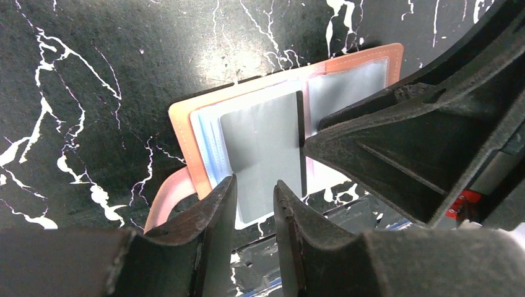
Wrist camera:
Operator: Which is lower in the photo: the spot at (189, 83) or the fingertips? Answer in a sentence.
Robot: In the photo, the fingertips appear lower than the spot at (189, 83).
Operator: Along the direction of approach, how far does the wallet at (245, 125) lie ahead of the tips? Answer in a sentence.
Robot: Depth-wise, along the approach, the wallet at (245, 125) lies in front of the fingers by 3.4 centimetres.
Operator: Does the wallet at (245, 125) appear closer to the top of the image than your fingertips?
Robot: Yes.
